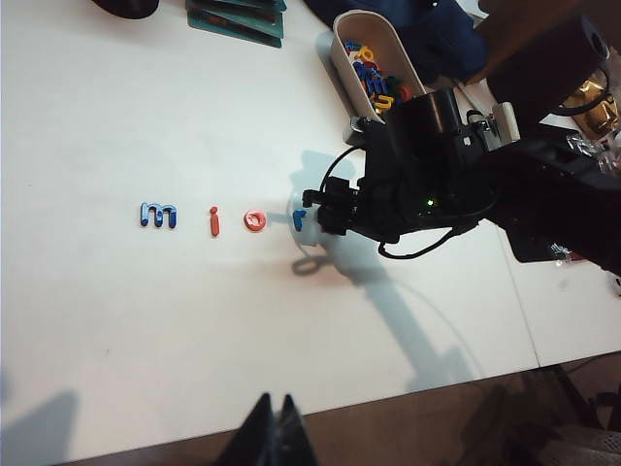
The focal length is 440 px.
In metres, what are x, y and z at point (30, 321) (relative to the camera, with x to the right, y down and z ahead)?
(-0.237, 0.072, 0.365)

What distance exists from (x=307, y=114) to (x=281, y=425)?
549mm

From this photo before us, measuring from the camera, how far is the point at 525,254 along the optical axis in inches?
28.22

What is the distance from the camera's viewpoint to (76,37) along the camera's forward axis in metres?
0.475

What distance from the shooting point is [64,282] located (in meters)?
0.387

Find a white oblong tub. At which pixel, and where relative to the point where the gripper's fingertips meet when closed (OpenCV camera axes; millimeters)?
(374, 57), offset (95, -312, 592)

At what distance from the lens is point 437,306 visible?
588 mm

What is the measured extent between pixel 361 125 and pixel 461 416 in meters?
1.315

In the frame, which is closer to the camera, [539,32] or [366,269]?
[366,269]

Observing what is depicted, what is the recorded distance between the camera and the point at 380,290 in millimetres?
552

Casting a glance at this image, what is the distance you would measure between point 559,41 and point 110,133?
74.0 cm

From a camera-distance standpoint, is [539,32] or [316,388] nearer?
[316,388]

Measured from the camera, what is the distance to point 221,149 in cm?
51.4

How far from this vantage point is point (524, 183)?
30.7 cm

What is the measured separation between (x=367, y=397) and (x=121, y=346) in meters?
0.261

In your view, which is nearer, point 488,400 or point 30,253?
point 30,253

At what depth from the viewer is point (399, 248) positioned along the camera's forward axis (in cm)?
59.3

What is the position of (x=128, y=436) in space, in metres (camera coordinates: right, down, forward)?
(-0.159, 0.169, 0.369)
